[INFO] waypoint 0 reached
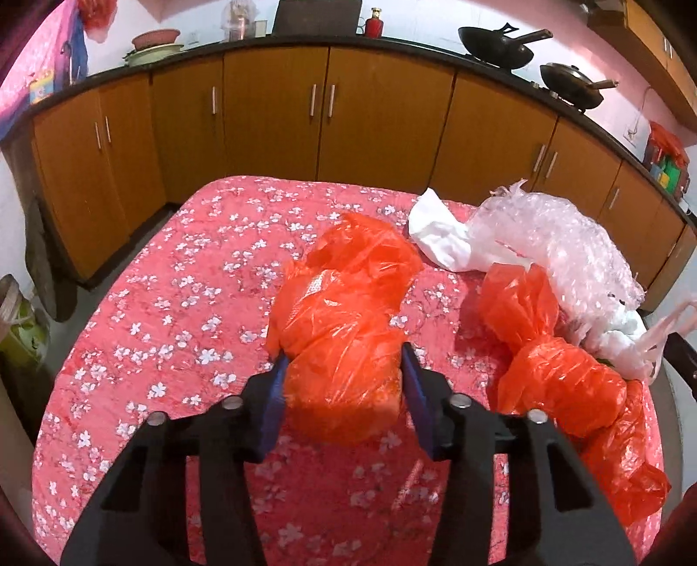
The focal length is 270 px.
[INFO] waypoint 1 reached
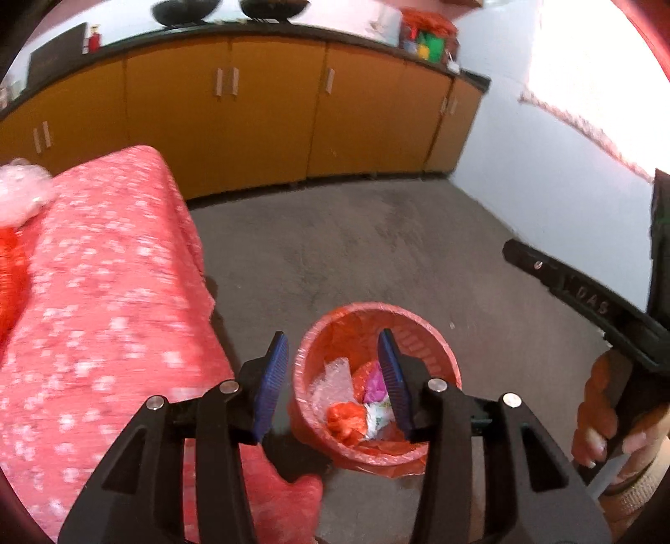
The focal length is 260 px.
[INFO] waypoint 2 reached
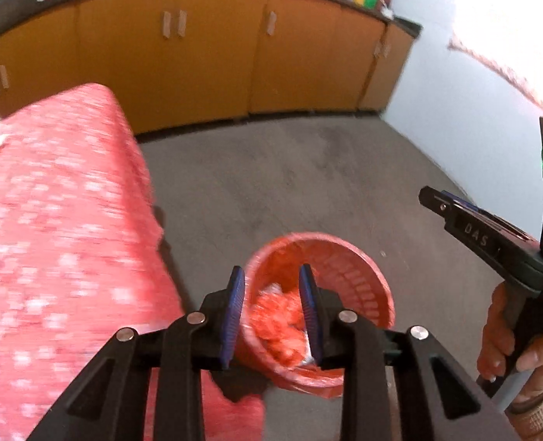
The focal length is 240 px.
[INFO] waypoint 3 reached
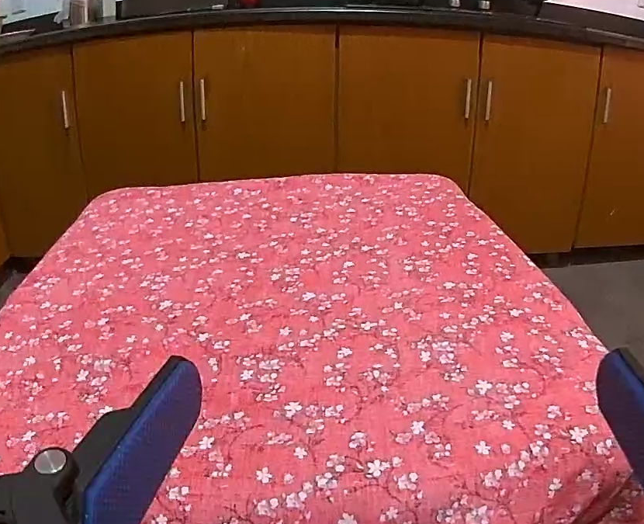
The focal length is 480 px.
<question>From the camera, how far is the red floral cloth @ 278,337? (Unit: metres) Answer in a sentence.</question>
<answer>I'd say 0.374 m.</answer>
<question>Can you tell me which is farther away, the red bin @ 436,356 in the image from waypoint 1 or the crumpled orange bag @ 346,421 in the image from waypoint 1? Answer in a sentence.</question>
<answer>The red bin is the farther one.</answer>
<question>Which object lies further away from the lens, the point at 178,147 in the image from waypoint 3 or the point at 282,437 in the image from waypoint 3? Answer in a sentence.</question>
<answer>The point at 178,147 in the image from waypoint 3 is farther.</answer>
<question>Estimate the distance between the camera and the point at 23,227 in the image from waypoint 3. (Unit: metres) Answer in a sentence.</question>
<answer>It's 1.361 m away.</answer>
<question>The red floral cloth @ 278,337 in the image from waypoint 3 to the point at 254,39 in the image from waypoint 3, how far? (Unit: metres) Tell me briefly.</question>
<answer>Around 0.973 m.</answer>
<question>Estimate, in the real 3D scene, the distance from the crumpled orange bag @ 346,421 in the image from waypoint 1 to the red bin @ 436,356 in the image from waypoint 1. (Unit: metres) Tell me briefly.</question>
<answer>Roughly 0.205 m.</answer>
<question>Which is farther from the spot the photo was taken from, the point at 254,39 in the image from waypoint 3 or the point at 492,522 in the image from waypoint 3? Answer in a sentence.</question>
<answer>My answer is the point at 254,39 in the image from waypoint 3.</answer>
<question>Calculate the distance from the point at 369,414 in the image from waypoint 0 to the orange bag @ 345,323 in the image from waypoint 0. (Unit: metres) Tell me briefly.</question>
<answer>About 0.038 m apart.</answer>
